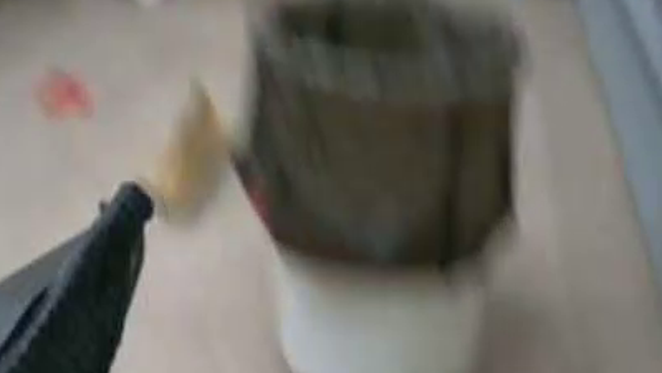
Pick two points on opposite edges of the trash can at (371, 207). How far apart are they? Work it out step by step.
Physical span: about 22.1 cm
Edge pixels: (253, 200), (510, 217)
Span in the image = sqrt((510 - 253)^2 + (217 - 200)^2) = 258 px
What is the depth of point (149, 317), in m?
0.813
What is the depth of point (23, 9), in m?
1.486
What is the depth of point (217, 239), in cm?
95.2
